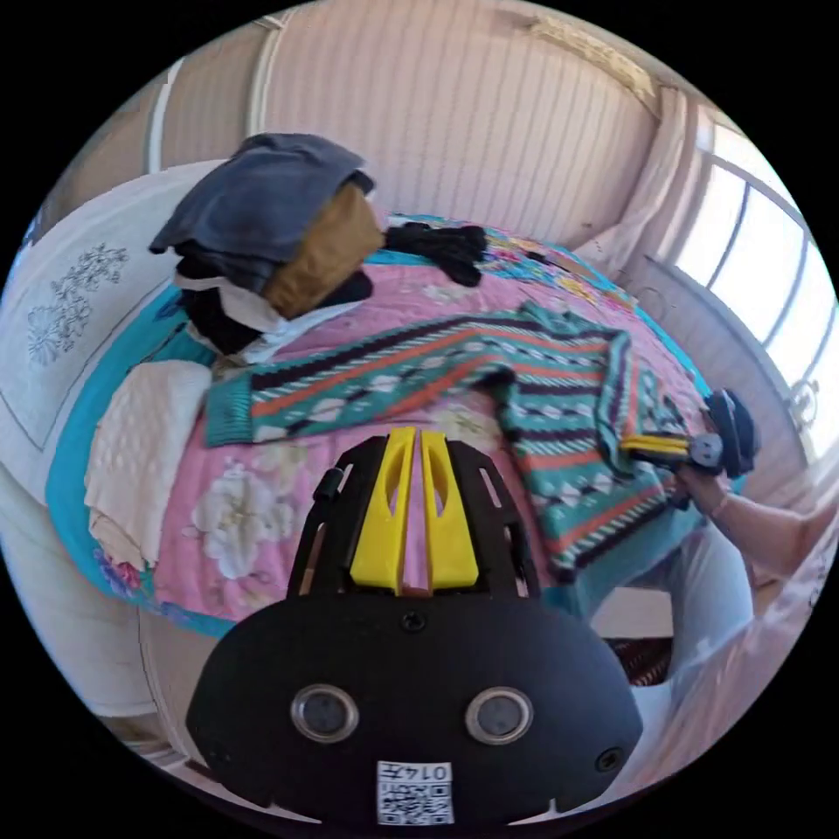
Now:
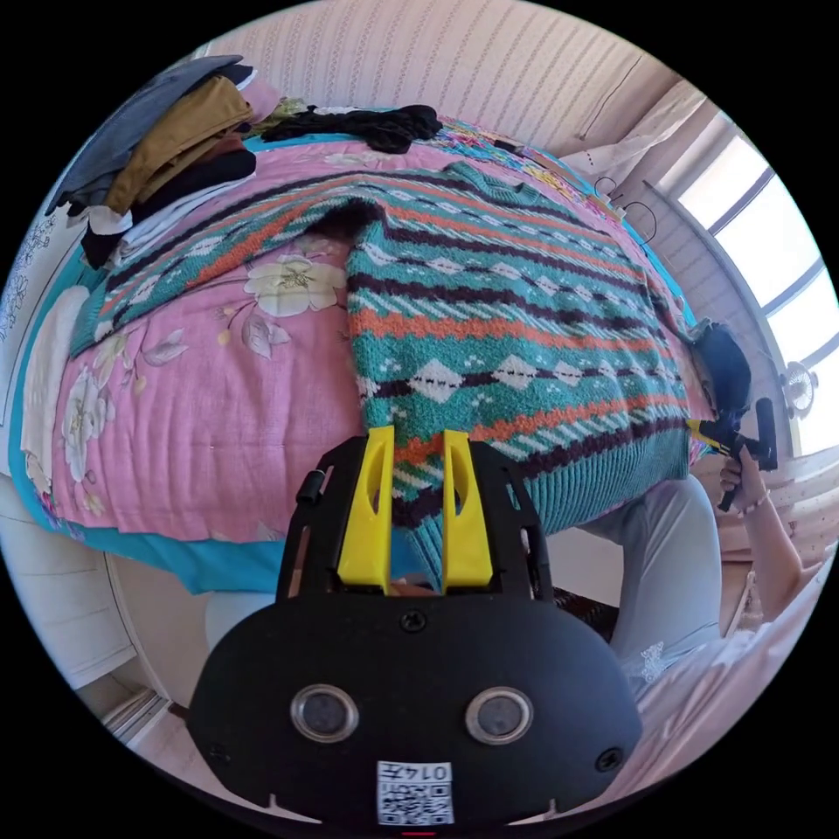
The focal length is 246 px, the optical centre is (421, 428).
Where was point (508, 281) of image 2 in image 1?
[587, 419]
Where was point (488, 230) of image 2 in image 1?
[563, 371]
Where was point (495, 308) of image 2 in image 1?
[585, 443]
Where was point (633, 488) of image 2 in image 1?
[670, 542]
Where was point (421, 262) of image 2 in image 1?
[539, 411]
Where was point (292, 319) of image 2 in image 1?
hidden
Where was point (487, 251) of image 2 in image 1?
[569, 393]
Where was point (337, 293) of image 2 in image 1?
[498, 439]
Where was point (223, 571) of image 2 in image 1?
hidden
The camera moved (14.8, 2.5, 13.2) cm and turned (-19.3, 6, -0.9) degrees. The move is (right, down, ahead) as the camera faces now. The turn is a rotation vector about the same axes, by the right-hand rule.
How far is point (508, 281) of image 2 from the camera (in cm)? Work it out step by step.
Match in image 1: (587, 419)
Lens distortion: too large to triangulate
Depth by eye ≈ 23.2 cm
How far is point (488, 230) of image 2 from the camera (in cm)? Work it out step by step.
Match in image 1: (563, 371)
Lens distortion: too large to triangulate
Depth by eye ≈ 26.7 cm
